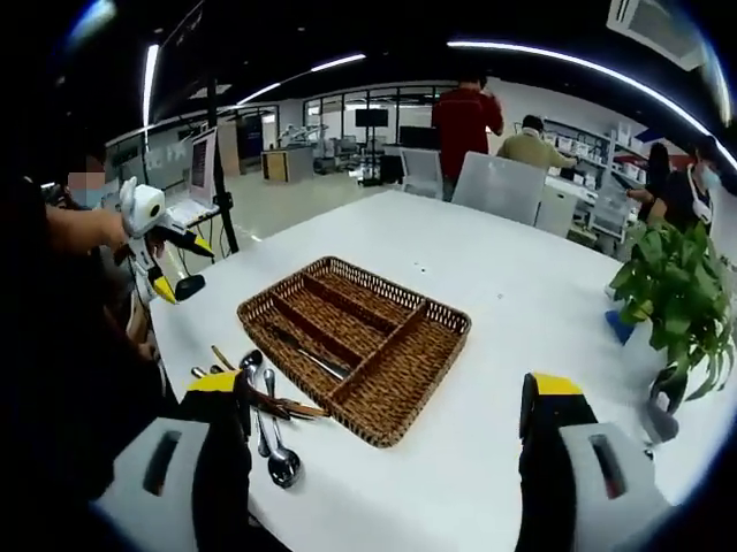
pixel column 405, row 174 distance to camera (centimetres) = 238.9
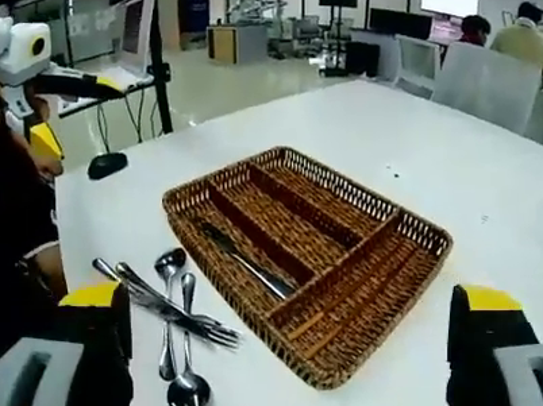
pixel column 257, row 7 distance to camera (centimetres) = 484.7
